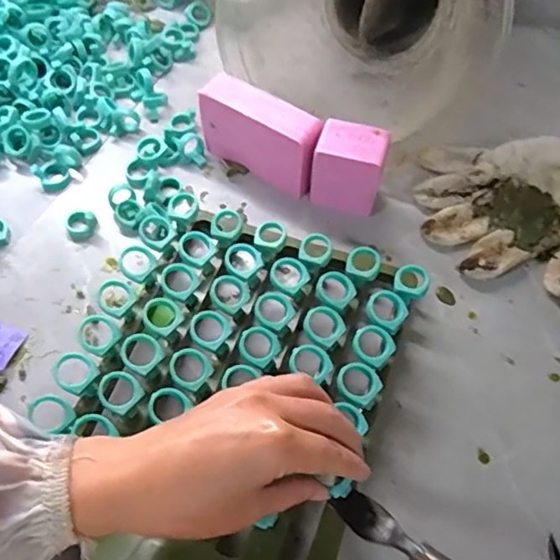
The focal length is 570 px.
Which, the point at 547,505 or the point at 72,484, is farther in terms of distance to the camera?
the point at 547,505

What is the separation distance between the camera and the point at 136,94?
0.584m

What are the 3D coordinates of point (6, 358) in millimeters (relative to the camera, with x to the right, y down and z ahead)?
(-218, 62, 432)

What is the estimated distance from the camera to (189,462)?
26.8 cm

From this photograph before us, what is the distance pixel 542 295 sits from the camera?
1.576ft

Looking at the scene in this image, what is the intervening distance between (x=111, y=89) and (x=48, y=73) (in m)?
0.064

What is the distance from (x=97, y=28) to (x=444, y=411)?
51.4 cm

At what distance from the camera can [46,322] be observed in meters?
0.455

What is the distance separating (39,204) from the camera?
526 mm

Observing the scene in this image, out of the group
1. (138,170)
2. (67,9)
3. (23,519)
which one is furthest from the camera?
(67,9)

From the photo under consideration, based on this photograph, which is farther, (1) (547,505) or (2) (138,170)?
(2) (138,170)

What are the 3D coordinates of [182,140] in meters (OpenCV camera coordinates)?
(-0.092, -0.130, 0.542)

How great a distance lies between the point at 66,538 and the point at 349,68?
1.521 feet

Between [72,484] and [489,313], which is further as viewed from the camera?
[489,313]

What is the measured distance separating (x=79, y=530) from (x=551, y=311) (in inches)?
15.37

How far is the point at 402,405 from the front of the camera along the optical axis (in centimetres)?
42.4

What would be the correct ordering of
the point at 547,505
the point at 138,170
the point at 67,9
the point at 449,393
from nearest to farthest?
1. the point at 547,505
2. the point at 449,393
3. the point at 138,170
4. the point at 67,9

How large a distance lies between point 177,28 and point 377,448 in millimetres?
471

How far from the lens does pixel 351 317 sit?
0.439 meters

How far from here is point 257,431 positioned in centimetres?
27.4

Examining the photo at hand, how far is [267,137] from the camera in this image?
48.4 centimetres

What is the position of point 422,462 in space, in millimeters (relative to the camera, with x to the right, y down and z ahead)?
(101, 130, 405)

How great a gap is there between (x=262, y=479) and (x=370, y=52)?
0.444 metres
